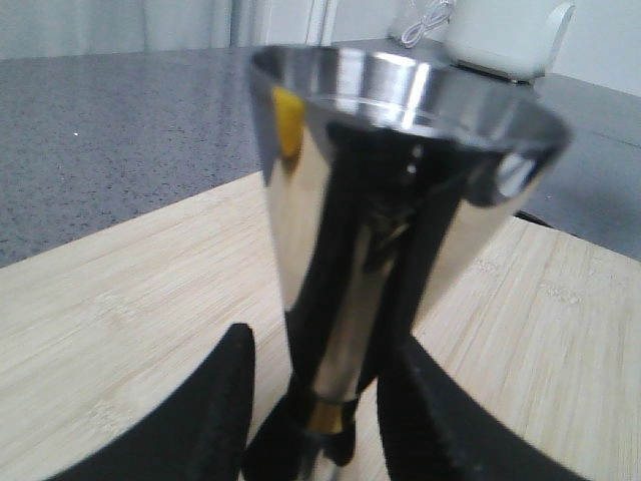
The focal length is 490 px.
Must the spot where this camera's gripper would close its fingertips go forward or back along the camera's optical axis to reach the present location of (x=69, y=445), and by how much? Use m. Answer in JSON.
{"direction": "forward", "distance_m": 0.021}

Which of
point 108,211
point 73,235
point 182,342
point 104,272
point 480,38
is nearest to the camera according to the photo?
point 182,342

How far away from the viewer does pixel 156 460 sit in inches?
2.54

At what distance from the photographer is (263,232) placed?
0.842 ft

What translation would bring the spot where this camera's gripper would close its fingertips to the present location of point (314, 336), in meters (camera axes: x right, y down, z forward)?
(-0.001, -0.014, -0.035)

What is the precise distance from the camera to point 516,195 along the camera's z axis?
0.216 ft

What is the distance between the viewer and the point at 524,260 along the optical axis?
0.933 ft

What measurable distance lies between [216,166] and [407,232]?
0.315m

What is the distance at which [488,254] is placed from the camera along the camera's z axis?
0.282 m

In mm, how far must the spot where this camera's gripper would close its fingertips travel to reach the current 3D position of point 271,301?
95

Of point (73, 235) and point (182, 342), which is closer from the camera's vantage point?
point (182, 342)

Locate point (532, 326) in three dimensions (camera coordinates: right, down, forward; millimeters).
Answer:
(97, 49, 228)

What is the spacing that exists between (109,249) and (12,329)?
0.186ft

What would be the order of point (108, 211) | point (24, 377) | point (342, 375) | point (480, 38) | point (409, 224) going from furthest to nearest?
point (480, 38), point (108, 211), point (24, 377), point (342, 375), point (409, 224)

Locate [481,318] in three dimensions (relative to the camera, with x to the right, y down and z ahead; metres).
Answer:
(0.073, 0.045, 0.226)

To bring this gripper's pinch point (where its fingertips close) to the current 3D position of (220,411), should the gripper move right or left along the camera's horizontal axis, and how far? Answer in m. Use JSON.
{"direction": "left", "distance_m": 0.018}

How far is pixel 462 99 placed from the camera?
8.7cm

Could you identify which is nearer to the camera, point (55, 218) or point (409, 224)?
point (409, 224)

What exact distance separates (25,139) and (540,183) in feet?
1.398

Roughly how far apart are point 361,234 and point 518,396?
156 millimetres

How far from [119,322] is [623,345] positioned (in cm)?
21.8

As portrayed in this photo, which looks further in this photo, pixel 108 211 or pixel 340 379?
pixel 108 211

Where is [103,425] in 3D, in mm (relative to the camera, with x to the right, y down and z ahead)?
(-63, 59, 145)

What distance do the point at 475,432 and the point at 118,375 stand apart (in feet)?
0.412

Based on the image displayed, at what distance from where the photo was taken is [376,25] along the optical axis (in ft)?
3.560

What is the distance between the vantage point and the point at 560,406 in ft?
0.611

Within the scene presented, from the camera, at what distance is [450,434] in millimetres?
78
